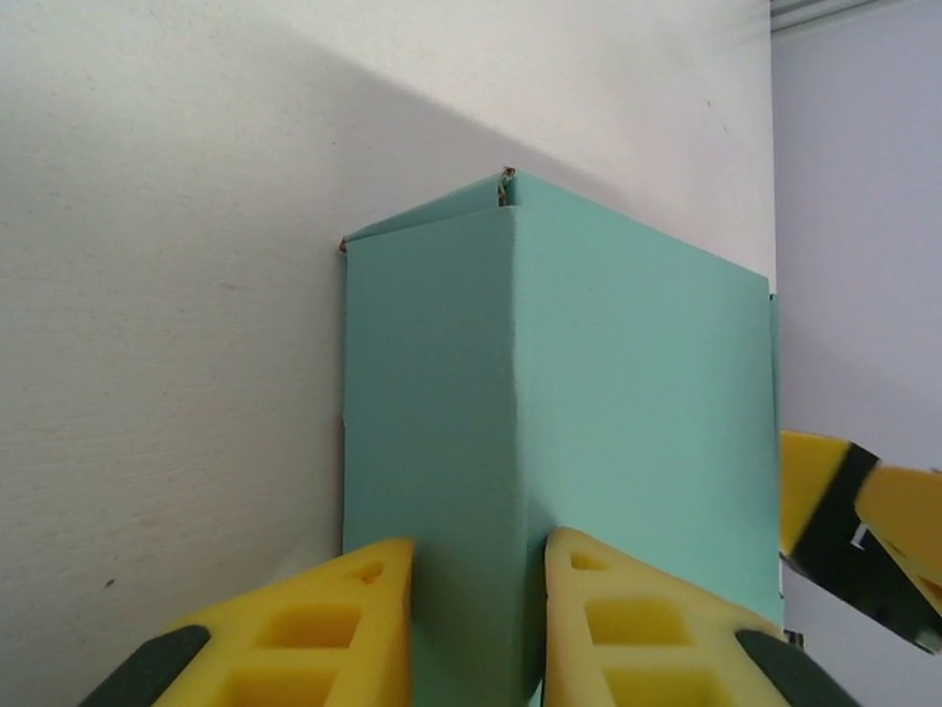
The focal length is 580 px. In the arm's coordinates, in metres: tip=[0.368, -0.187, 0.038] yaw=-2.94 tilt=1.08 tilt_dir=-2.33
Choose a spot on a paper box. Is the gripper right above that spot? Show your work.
Paper box: pixel (589, 413)
Where the gripper would land: (347, 541)
Error right in the picture ≈ 0.016 m
Error up in the picture ≈ 0.024 m
Picture right, in the arm's axes = (cos(yaw), sin(yaw)) = (cos(-2.94), sin(-2.94)) = (-0.980, -0.200)
Picture up, in the arm's axes = (-sin(yaw), cos(yaw)) = (0.200, -0.980)
Move = error right · picture right + error up · picture up = 0.016 · (-0.980, -0.200) + 0.024 · (0.200, -0.980) = (-0.011, -0.027) m
Goal = tip + move = (0.368, -0.187) + (-0.011, -0.027) = (0.357, -0.214) m
Distance to move = √((-0.011)² + (-0.027)²) = 0.029 m
Lined up (within 0.02 m)? 0.029 ≥ 0.02, so no
